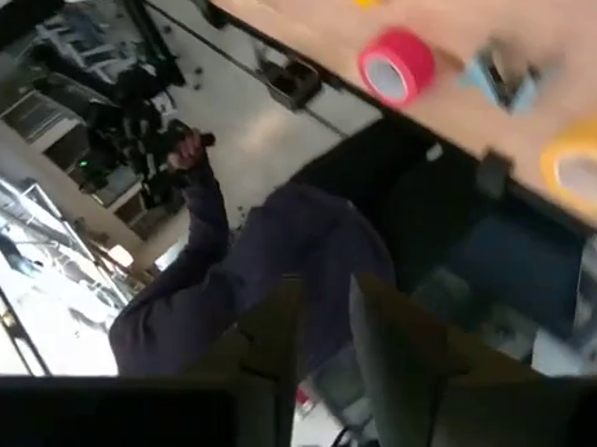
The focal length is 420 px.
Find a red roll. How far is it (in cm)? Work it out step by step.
Position in the image: (394, 61)
Edge pixels: (372, 41), (422, 91)
Size in the image = √((422 − 372)² + (91 − 41)²) = 71 px
Real size ≈ 5.6 cm
Distance from the camera = focal length × real size ÷ size in the image = 420 × 5.6 ÷ 71 = 33.1 cm
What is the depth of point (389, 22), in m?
0.327
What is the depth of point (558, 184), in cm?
28.3
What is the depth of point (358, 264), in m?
0.677
